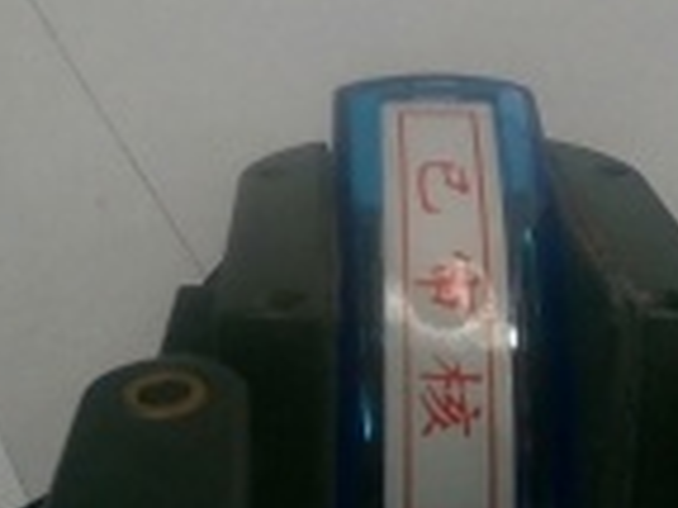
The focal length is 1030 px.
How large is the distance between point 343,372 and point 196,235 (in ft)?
0.26

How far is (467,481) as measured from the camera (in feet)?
0.29

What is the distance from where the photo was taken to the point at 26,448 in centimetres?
15.3

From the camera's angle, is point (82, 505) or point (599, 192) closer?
point (82, 505)

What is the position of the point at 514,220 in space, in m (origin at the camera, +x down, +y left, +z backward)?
(-0.003, -0.016, -0.093)

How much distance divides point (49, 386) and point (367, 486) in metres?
0.08

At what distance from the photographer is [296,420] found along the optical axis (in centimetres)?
7.9

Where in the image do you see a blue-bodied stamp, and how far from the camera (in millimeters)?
(452,339), 89 millimeters

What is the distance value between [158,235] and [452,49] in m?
0.06

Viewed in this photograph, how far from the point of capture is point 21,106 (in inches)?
6.80

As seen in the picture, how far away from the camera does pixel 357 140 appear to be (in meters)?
0.10

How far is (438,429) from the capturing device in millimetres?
88

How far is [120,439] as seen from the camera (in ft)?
0.22

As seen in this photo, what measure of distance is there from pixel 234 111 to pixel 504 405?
3.71 inches

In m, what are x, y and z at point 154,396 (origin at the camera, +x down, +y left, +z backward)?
(0.010, 0.013, -0.074)

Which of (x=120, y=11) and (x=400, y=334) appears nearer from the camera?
(x=400, y=334)

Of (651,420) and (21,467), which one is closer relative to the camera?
(651,420)

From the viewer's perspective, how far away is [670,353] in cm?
7.5
